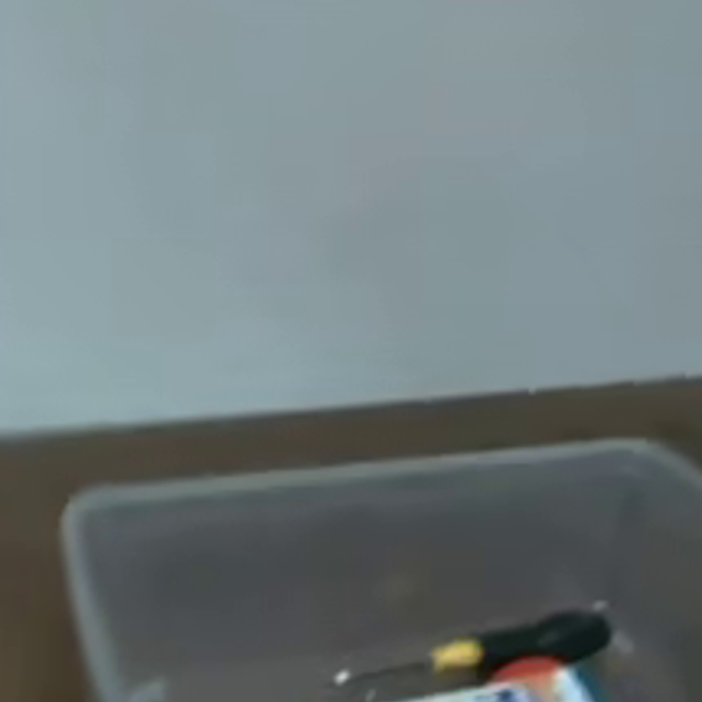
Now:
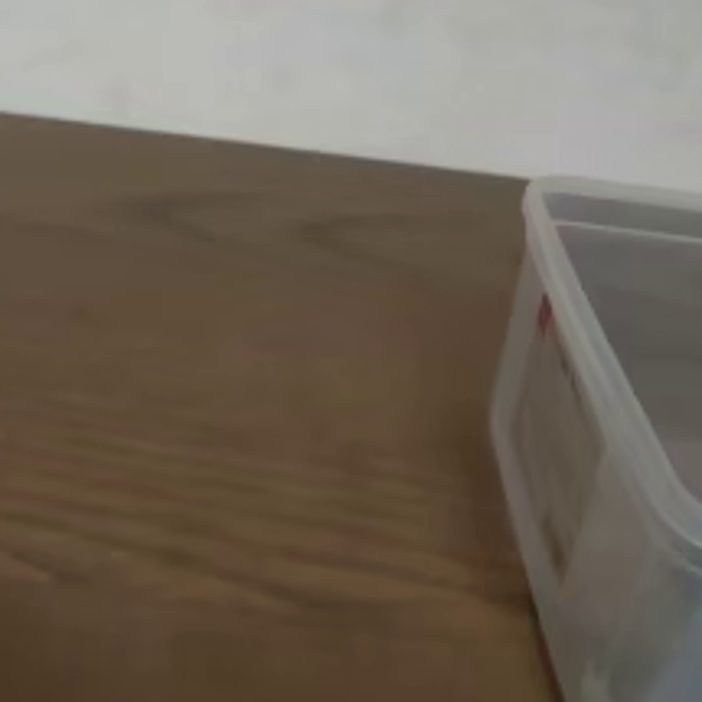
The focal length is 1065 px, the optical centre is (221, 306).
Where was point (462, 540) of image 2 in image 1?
out of view
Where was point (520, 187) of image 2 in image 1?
[106, 437]
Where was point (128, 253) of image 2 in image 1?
out of view
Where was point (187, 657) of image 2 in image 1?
out of view
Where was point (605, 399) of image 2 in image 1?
out of view
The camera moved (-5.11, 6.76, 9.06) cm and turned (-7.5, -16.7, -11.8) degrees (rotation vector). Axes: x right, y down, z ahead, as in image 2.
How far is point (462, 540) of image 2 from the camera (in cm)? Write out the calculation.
Same point in image 1: out of view, so can't triangulate
Estimated depth ≈ 35.9 cm
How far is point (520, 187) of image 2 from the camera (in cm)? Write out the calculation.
Same point in image 1: (106, 437)
Lens distortion: small
Corrected for the turn = (106, 437) rotated by (7.5, 16.7, 11.8) degrees = (407, 303)
Disparity in y = 303 - 187 = 116 px
Pixels from centre = 303 - 306 = -3 px
Depth = (focal length × move down - pixels from centre × move ahead) / disparity = (1065 × 6.76 - (-3) × 9.06) / 116 = (7199.4 - (-27.18)) / 116 = 7226.58 / 116 = 62.3 cm
